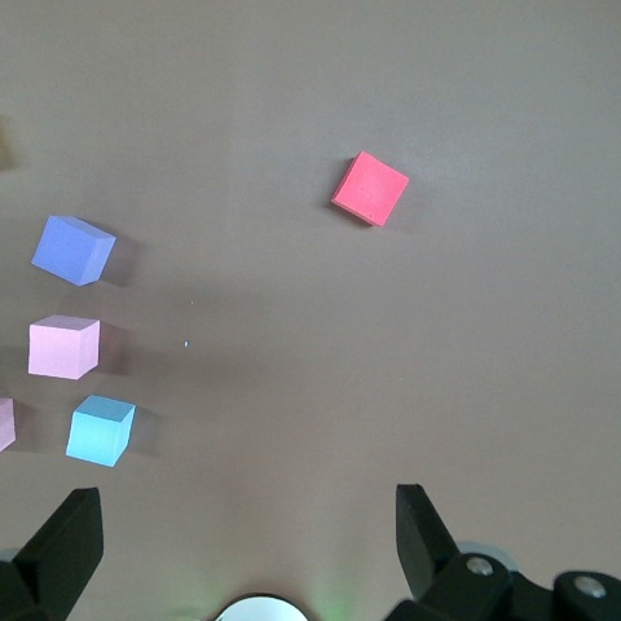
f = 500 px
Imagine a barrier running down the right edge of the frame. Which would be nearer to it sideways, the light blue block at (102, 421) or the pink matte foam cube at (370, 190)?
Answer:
the pink matte foam cube
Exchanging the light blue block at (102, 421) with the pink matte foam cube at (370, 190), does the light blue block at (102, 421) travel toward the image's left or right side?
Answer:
right
